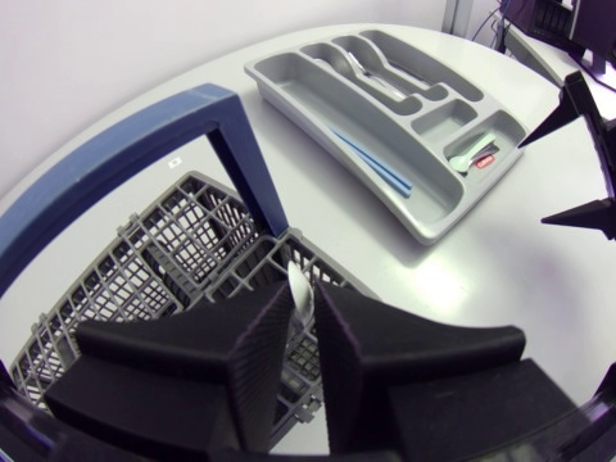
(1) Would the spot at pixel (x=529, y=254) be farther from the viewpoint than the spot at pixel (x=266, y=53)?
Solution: no
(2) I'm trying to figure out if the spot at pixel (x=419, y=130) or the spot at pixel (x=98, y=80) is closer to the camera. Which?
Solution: the spot at pixel (x=419, y=130)
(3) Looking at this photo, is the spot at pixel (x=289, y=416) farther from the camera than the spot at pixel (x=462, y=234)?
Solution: no
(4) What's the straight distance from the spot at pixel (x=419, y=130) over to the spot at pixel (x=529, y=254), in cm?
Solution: 20.4 centimeters
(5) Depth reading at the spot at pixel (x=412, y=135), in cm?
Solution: 29.8 centimeters
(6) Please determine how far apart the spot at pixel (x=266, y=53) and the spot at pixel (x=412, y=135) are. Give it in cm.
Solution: 39.2 centimeters
